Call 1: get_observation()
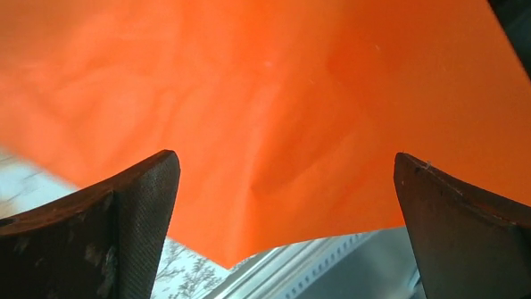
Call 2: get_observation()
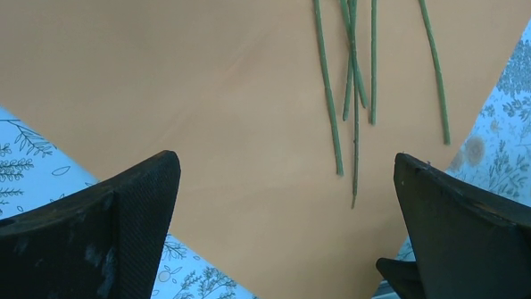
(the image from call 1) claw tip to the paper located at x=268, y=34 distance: 11.6 cm
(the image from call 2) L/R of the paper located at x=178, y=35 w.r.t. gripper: Left
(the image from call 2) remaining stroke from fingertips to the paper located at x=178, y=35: 15.1 cm
